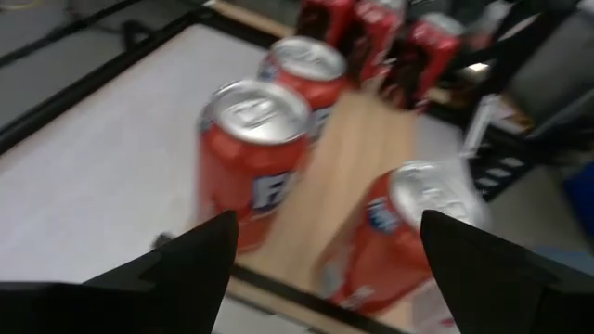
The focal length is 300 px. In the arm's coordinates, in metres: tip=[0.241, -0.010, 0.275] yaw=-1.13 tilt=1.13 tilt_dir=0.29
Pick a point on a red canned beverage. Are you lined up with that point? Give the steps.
Red canned beverage: pixel (376, 264)
Where the gripper would land if it went straight down: below the image
Offset right in the image ≈ 0.052 m
Offset up in the image ≈ 0.016 m
Image right, in the arm's axes = (cos(yaw), sin(yaw)) = (cos(-1.13), sin(-1.13)) = (0.427, -0.904)
Image up, in the arm's axes = (-sin(yaw), cos(yaw)) = (0.904, 0.427)
Move = offset right * image right + offset up * image up = 0.052 * (0.427, -0.904) + 0.016 * (0.904, 0.427) = (0.037, -0.040) m
New position = tip + move = (0.241, -0.010) + (0.037, -0.040) = (0.278, -0.050) m
Distance to move = sqrt(0.037^2 + (-0.040)^2) = 0.054 m
Lined up (within 0.02 m)? 0.054 >= 0.02, so no
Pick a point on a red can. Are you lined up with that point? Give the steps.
Red can: pixel (378, 19)
Where the gripper would land if it went straight down: below the image
Offset right in the image ≈ 0.095 m
Offset up in the image ≈ 0.320 m
Image right, in the arm's axes = (cos(yaw), sin(yaw)) = (cos(-1.13), sin(-1.13)) = (0.427, -0.904)
Image up, in the arm's axes = (-sin(yaw), cos(yaw)) = (0.904, 0.427)
Move = offset right * image right + offset up * image up = 0.095 * (0.427, -0.904) + 0.320 * (0.904, 0.427) = (0.330, 0.051) m
New position = tip + move = (0.241, -0.010) + (0.330, 0.051) = (0.571, 0.041) m
Distance to move = sqrt(0.330^2 + 0.051^2) = 0.334 m
Lined up (within 0.02 m)? 0.334 >= 0.02, so no
